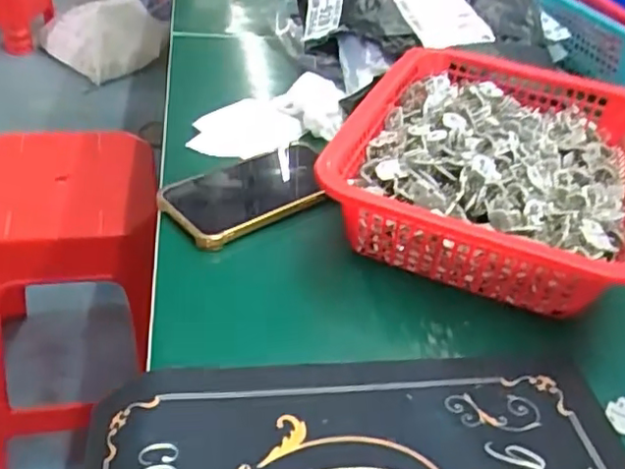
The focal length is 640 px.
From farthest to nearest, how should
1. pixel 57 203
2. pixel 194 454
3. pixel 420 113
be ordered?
pixel 57 203
pixel 420 113
pixel 194 454

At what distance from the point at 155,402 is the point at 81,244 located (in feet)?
1.856

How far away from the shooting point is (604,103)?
585 mm

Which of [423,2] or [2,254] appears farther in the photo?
[2,254]

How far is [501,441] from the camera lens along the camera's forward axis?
13.73 inches

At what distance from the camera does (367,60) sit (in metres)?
0.642

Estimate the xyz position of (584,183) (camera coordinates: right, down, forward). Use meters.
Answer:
(0.197, -0.037, 0.477)

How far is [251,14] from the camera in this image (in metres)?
0.843

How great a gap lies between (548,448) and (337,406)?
114 millimetres

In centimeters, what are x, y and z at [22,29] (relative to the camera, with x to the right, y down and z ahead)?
(-111.7, -78.6, 242.5)

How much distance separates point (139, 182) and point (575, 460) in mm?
806

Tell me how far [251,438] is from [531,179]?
26.7 cm

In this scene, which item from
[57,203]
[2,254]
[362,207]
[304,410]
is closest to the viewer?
[304,410]

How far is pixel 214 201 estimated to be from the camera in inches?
24.78

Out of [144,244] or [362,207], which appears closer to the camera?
[362,207]

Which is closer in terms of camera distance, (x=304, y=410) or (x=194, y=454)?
(x=194, y=454)

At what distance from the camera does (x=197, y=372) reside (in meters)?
0.357

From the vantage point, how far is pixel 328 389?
0.363m

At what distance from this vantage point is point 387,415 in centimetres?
35.5

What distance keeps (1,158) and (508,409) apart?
0.892m

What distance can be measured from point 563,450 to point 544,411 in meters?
0.026

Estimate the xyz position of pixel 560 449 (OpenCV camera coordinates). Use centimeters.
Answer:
(13.2, 11.5, 34.8)

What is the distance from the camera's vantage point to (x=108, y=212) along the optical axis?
1008 mm
